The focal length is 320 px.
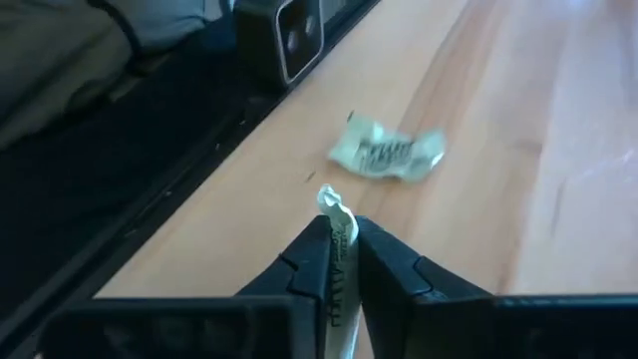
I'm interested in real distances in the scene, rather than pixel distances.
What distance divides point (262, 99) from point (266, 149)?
35mm

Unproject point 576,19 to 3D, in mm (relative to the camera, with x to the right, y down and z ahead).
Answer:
(208, -126, 257)

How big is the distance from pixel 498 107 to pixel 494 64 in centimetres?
4.5

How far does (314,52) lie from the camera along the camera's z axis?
0.628 ft

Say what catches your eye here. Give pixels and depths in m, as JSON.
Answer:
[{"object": "loose packet", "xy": [388, 154], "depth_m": 0.163}]

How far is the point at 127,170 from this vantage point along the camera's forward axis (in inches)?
13.81

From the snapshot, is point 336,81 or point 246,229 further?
point 336,81

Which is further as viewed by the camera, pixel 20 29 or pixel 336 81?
pixel 20 29

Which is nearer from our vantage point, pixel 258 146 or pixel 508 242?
pixel 508 242

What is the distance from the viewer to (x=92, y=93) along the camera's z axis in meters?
0.40

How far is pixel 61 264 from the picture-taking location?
0.13 m

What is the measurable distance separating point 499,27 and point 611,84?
0.08 meters

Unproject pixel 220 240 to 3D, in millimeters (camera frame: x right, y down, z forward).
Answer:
(-41, 27, 138)

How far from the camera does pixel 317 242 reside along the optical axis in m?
0.08

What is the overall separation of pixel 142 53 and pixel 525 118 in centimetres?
44.7

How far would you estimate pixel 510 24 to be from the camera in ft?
0.82

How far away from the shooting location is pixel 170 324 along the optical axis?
3.5 centimetres

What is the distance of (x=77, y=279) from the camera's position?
126 mm
